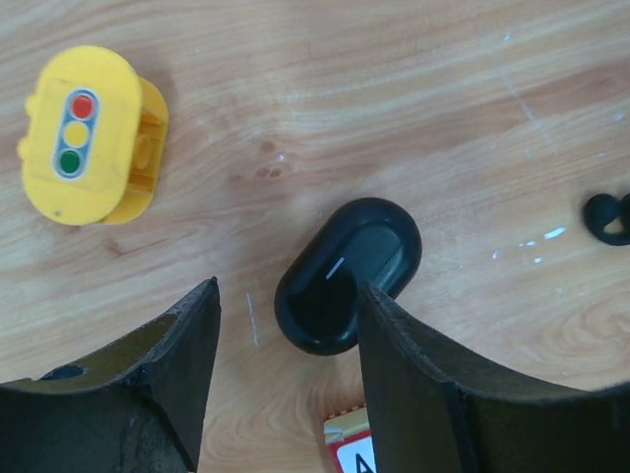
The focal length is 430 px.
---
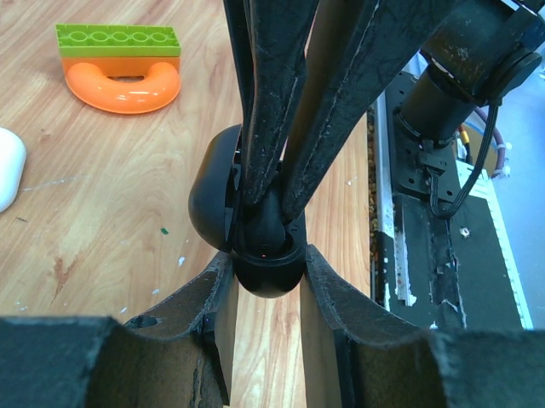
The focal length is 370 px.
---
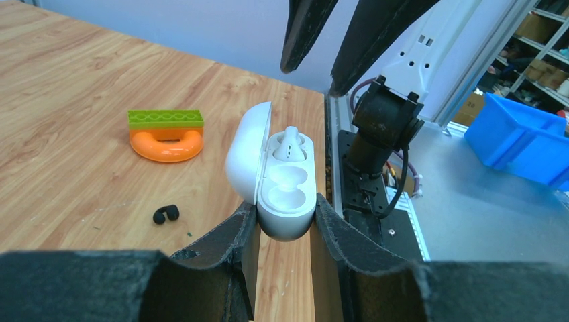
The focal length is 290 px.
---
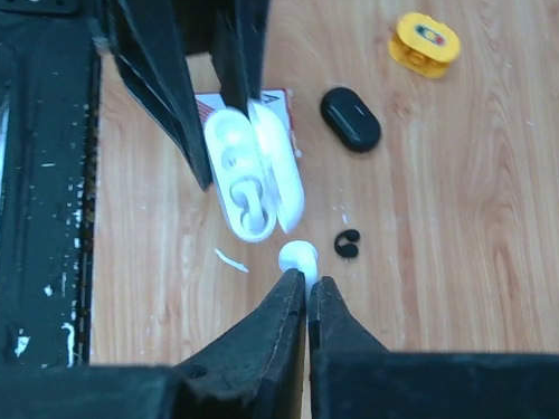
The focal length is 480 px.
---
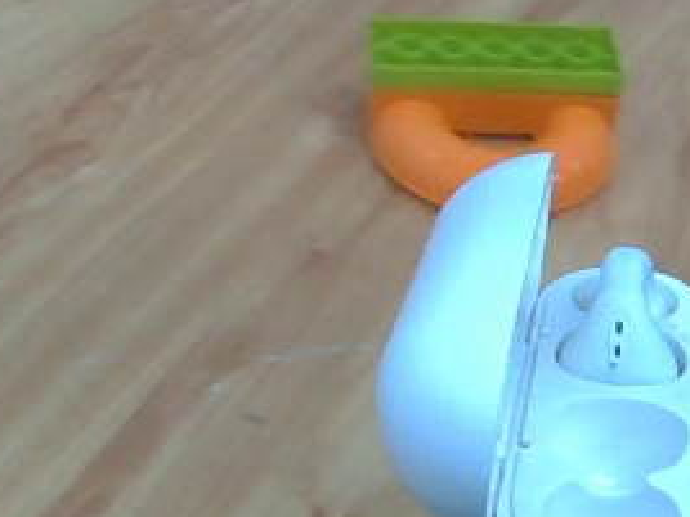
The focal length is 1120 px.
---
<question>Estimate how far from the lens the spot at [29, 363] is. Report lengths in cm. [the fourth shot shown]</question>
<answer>38.4 cm.</answer>
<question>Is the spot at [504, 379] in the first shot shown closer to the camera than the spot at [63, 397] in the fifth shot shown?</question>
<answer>Yes.</answer>
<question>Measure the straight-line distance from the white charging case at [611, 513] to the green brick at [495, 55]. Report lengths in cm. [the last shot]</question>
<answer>33.6 cm.</answer>
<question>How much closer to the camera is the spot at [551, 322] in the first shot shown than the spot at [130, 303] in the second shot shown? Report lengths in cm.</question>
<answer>3.4 cm.</answer>
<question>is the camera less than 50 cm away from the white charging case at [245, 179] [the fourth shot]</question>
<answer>Yes.</answer>
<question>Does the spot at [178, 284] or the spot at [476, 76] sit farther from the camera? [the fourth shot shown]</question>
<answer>The spot at [476, 76].</answer>
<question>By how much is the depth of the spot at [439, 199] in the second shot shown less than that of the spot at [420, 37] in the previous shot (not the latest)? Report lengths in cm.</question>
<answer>10.3 cm.</answer>
